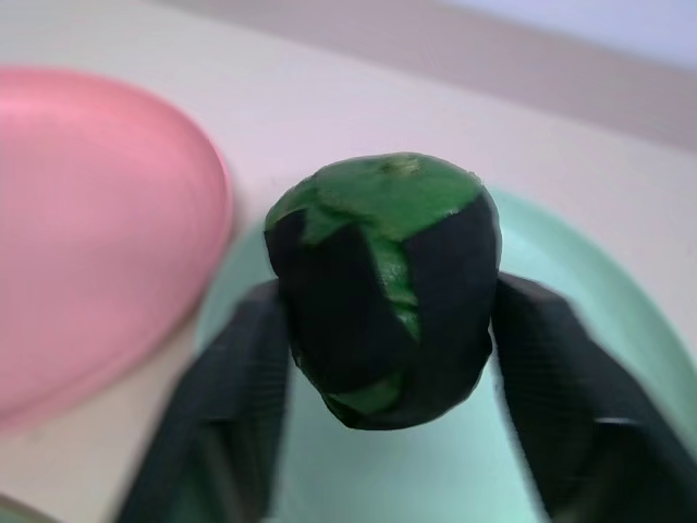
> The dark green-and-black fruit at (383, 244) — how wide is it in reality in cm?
The width across the dark green-and-black fruit at (383, 244) works out to 4.3 cm.
